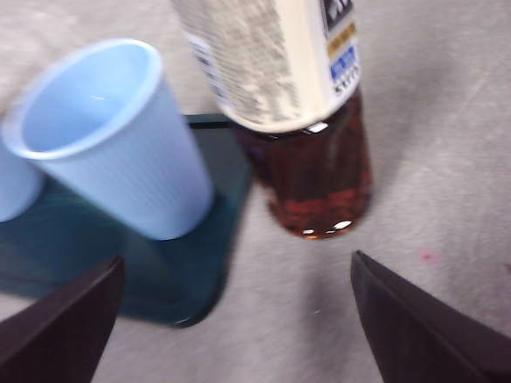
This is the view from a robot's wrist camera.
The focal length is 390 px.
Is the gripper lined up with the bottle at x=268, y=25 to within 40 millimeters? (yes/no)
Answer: No
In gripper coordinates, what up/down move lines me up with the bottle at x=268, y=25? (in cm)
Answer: It's 7.0 centimeters up.
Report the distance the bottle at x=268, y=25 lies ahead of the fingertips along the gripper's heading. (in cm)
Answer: Something like 2.1 centimeters.
